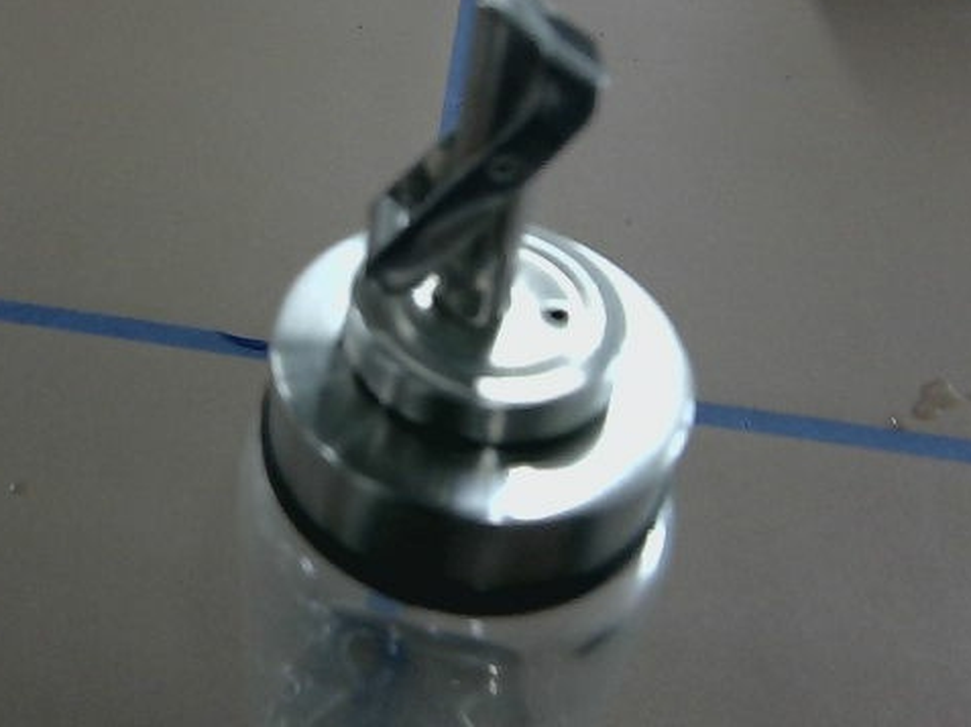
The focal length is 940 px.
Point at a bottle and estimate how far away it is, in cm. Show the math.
Pixel: (465, 451)
Opposite edges: (276, 326), (691, 399)
Apparent size = √((691 − 276)² + (399 − 326)²) = 421 px
Real size ≈ 5.2 cm
Distance = focal length × real size / apparent size = 940 × 5.2 / 421 = 11.6 cm
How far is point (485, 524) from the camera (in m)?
0.106
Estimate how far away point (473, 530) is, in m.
0.107
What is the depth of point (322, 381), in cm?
11.6
